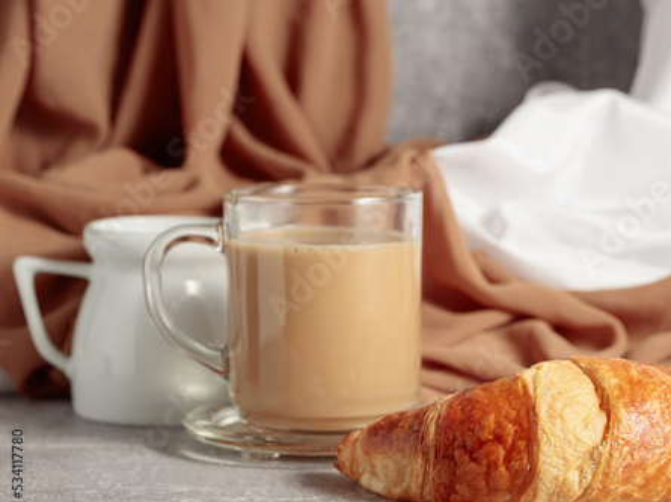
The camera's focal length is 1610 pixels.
The distance from the glass mug at column 306, row 314 to the mug handle at column 157, row 296 is 7.6 cm.
Between the flaky croissant crust at column 552, row 442 and the mug handle at column 157, row 296, the greater distance from the camera belongs to the mug handle.
Along the optical axis, the white ceramic creamer at column 125, row 327 is offset behind the point at column 634, row 496 by 13.4 cm.
From where the picture was taken, the glass mug at column 306, row 314 is about 66.3 cm away.
Measured from the camera, the point at column 505, row 404 is 59.5 cm away.
